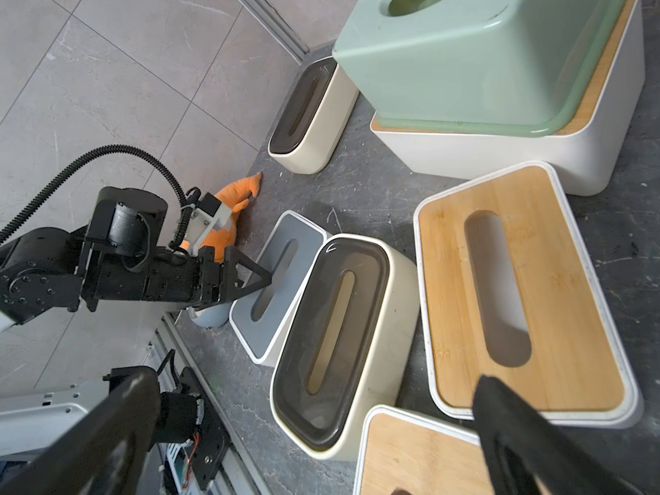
Which way should the gripper drift, left or right, to bump into the sage green box at (474,37)?
Answer:
Right
If the sage green box at (474,37) swapped spots with whatever lies at the centre of the frame, would the centre item head right or left?
Answer:
Right
